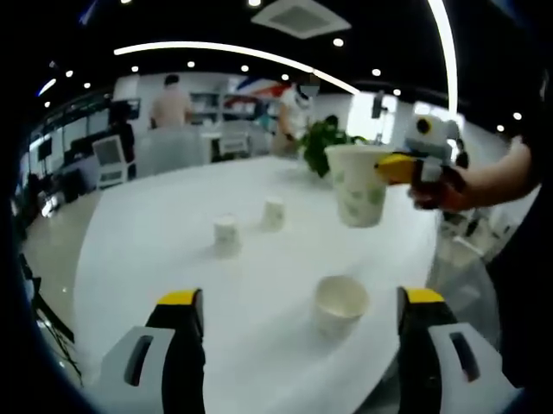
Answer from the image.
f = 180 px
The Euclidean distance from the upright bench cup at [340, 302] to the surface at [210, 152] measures 291.9 centimeters.
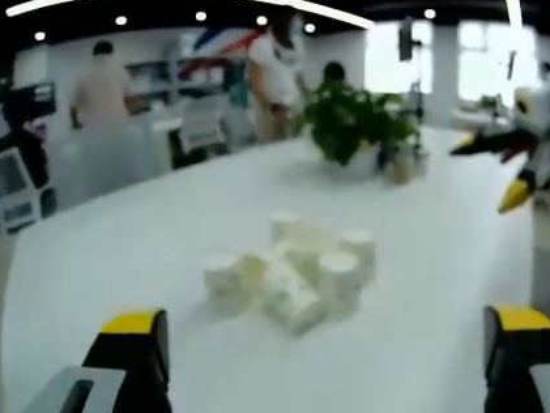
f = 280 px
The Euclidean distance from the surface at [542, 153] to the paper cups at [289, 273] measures 36.2 centimeters.
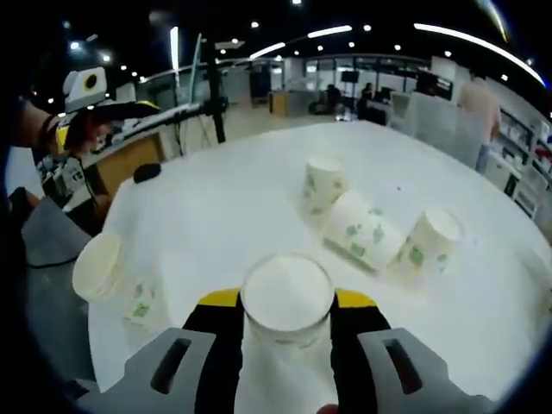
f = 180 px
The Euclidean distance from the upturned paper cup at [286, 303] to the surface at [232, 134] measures 386.9 centimeters.
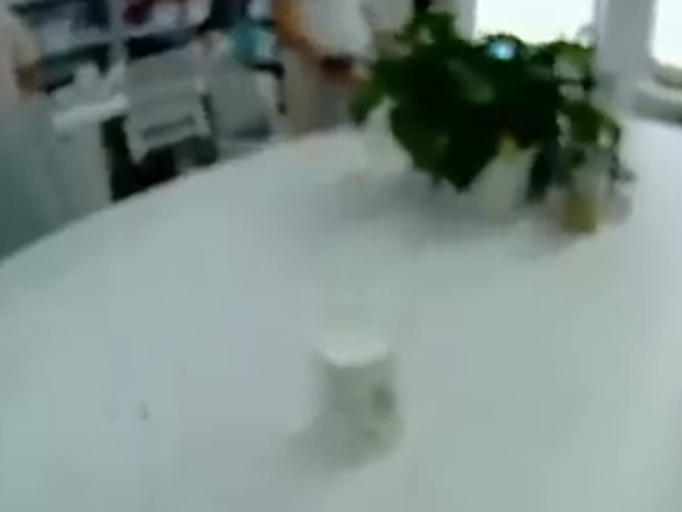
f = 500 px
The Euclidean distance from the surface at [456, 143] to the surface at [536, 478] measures 45.7 centimeters.
